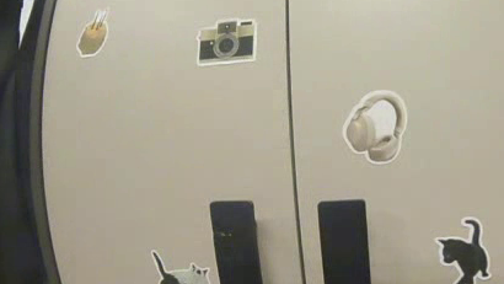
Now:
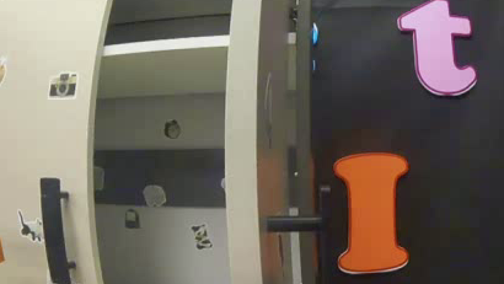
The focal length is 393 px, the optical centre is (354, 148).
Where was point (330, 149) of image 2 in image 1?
out of view
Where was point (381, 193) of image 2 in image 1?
out of view
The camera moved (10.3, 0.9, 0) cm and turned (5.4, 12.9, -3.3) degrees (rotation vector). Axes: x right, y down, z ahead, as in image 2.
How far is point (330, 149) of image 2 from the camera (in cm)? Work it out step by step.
Match in image 1: out of view, so can't triangulate
Depth by eye ≈ 38.2 cm
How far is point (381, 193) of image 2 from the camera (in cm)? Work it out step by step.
Match in image 1: out of view, so can't triangulate
Depth by eye ≈ 38.2 cm
